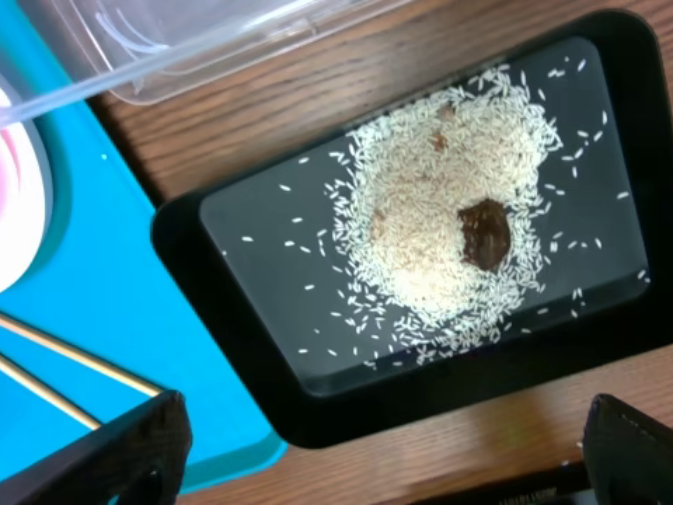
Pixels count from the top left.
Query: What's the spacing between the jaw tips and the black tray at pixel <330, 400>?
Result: roughly 252 mm
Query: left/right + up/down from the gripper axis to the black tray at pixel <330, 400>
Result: left: 41 mm, down: 166 mm
